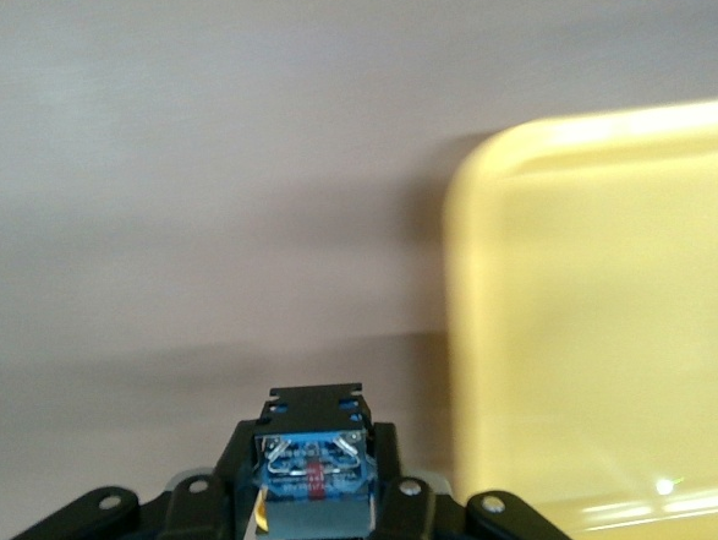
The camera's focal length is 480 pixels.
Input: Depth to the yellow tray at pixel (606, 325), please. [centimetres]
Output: 24.8 centimeters
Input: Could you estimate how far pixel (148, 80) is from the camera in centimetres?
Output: 20.2 centimeters
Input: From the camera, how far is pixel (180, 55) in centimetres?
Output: 20.0 centimeters
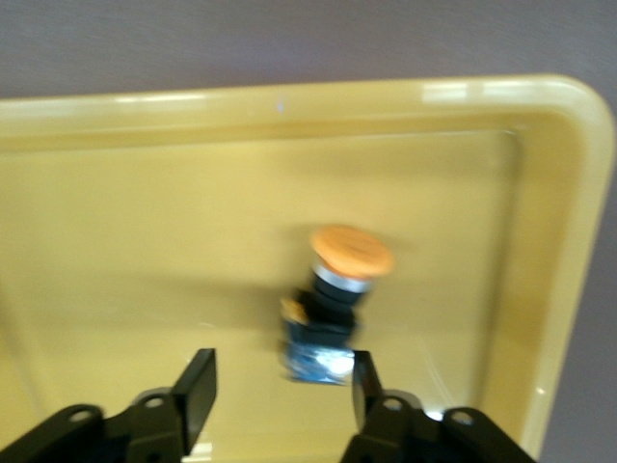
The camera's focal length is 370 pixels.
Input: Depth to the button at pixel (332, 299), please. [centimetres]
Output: 18.0 centimeters
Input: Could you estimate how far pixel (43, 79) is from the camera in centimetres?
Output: 16.4 centimeters
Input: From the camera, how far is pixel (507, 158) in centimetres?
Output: 18.3 centimeters
